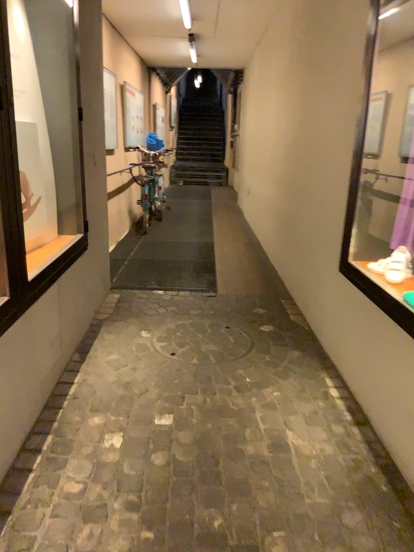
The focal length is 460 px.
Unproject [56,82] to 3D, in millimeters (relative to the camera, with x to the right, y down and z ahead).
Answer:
(-865, -1084, 2652)

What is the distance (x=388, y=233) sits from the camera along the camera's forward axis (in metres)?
2.41

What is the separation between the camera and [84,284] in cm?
289

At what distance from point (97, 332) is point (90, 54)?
1.69 meters

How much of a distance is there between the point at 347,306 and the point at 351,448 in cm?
80

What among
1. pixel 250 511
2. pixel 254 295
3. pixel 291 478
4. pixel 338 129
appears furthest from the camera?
pixel 254 295

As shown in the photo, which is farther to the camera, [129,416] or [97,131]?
[97,131]

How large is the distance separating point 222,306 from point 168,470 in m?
1.89

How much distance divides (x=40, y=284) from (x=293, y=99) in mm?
3001

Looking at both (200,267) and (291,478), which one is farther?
(200,267)

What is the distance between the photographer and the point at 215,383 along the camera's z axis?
8.07 ft

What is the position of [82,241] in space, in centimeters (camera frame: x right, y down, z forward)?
(-73, -17, 269)

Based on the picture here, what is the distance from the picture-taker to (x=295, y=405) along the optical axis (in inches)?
90.4

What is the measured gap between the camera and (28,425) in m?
1.94

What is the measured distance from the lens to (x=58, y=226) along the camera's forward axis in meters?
2.78

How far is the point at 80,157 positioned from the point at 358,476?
7.50 ft

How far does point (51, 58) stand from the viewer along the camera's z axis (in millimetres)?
2621

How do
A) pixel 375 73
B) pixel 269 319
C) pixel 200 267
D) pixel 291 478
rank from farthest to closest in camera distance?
1. pixel 200 267
2. pixel 269 319
3. pixel 375 73
4. pixel 291 478

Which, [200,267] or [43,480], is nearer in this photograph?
[43,480]

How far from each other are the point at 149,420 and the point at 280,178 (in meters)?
3.09

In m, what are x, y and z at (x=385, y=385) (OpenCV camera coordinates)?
(0.78, 0.50, 2.00)

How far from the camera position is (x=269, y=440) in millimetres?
2020

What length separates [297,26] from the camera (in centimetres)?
401
